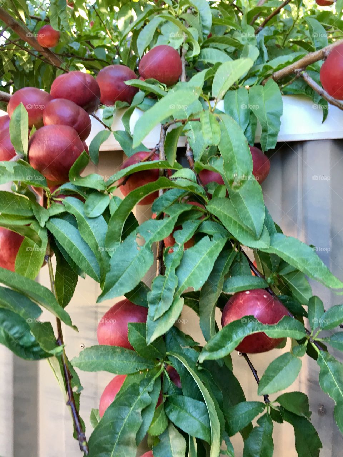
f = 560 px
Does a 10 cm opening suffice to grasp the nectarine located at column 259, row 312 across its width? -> Yes.
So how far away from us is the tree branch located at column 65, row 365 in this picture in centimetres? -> 53 cm.
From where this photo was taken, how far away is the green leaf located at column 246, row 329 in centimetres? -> 51 cm.
